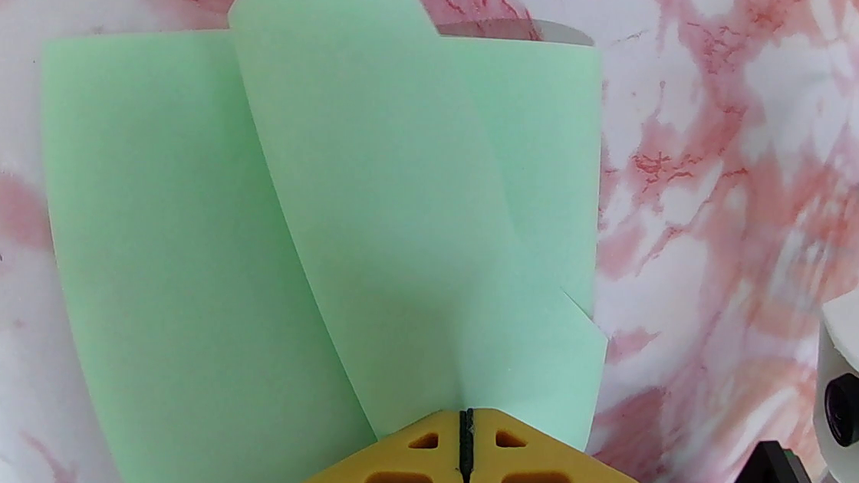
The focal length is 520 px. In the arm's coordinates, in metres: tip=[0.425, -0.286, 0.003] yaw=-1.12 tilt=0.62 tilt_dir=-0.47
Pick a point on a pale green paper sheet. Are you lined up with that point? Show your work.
Pale green paper sheet: pixel (435, 302)
Going straight down, the gripper lands at: (436, 415)
Gap right in the picture ≈ -0.003 m
Gap up in the picture ≈ 0.026 m
Picture right, in the arm's axes = (cos(yaw), sin(yaw)) = (cos(-1.12), sin(-1.12)) = (0.436, -0.900)
Picture up, in the arm's axes = (-sin(yaw), cos(yaw)) = (0.900, 0.436)
Move = gap right × picture right + gap up × picture up = -0.003 × (0.436, -0.900) + 0.026 × (0.900, 0.436) = (0.022, 0.014) m
Goal = tip + move = (0.425, -0.286) + (0.022, 0.014) = (0.447, -0.272) m
Length of the move = √(0.022² + 0.014²) = 0.026 m
Lined up (within 0.02 m)? 0.026 ≥ 0.02, so no
